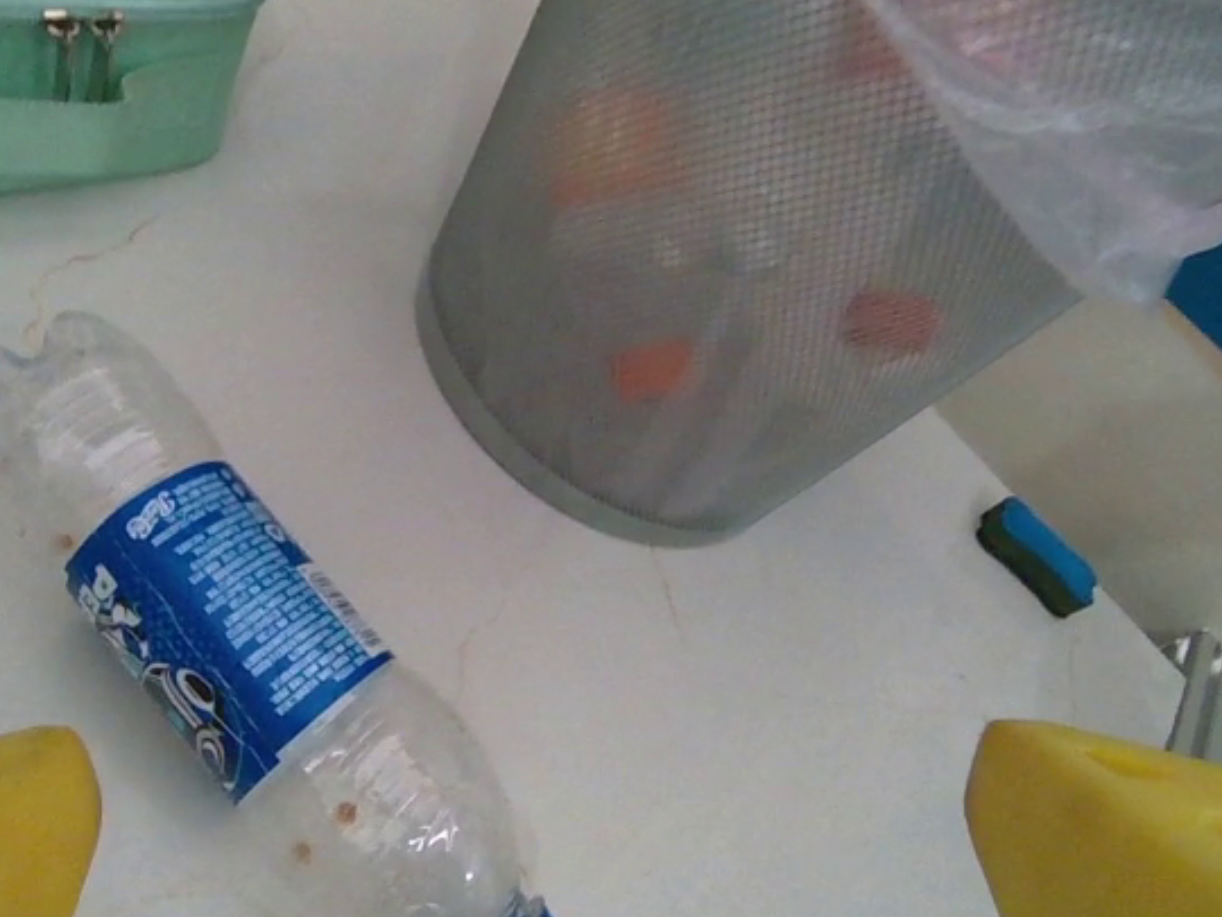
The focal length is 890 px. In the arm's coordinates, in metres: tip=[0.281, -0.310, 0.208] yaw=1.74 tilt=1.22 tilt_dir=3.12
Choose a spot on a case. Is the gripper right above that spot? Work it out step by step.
Case: at (5, 35)
Spot straight below the gripper: below the image
Error right in the image: about -0.136 m
Error up in the image: about 0.251 m
Image right, in the arm's axes = (cos(yaw), sin(yaw)) = (cos(1.74), sin(1.74)) = (-0.168, 0.986)
Image up, in the arm's axes = (-sin(yaw), cos(yaw)) = (-0.986, -0.168)
Move = error right * image right + error up * image up = -0.136 * (-0.168, 0.986) + 0.251 * (-0.986, -0.168) = (-0.225, -0.176) m
Target = tip + move = (0.281, -0.310) + (-0.225, -0.176) = (0.056, -0.486) m
Distance to move = sqrt((-0.225)^2 + (-0.176)^2) = 0.286 m
Lined up (within 0.02 m)? 0.286 >= 0.02, so no
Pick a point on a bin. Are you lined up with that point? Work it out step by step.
Bin: at (741, 284)
Spot straight below the gripper: below the image
Error right in the image: about 0.095 m
Error up in the image: about 0.182 m
Image right, in the arm's axes = (cos(yaw), sin(yaw)) = (cos(1.74), sin(1.74)) = (-0.168, 0.986)
Image up, in the arm's axes = (-sin(yaw), cos(yaw)) = (-0.986, -0.168)
Move = error right * image right + error up * image up = 0.095 * (-0.168, 0.986) + 0.182 * (-0.986, -0.168) = (-0.195, 0.063) m
Target = tip + move = (0.281, -0.310) + (-0.195, 0.063) = (0.086, -0.247) m
Distance to move = sqrt((-0.195)^2 + 0.063^2) = 0.205 m
Lined up (within 0.02 m)? 0.205 >= 0.02, so no
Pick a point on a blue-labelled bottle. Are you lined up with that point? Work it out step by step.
Blue-labelled bottle: at (231, 623)
Spot straight below the gripper: below the image
Error right in the image: about -0.019 m
Error up in the image: about 0.078 m
Image right, in the arm's axes = (cos(yaw), sin(yaw)) = (cos(1.74), sin(1.74)) = (-0.168, 0.986)
Image up, in the arm's axes = (-sin(yaw), cos(yaw)) = (-0.986, -0.168)
Move = error right * image right + error up * image up = -0.019 * (-0.168, 0.986) + 0.078 * (-0.986, -0.168) = (-0.074, -0.032) m
Target = tip + move = (0.281, -0.310) + (-0.074, -0.032) = (0.207, -0.342) m
Distance to move = sqrt((-0.074)^2 + (-0.032)^2) = 0.081 m
Lined up (within 0.02 m)? 0.081 >= 0.02, so no
